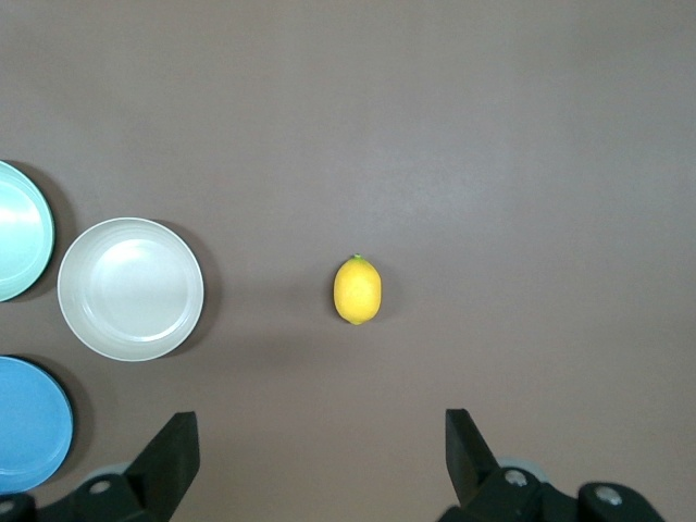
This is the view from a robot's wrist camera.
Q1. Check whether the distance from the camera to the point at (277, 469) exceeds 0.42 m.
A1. Yes.

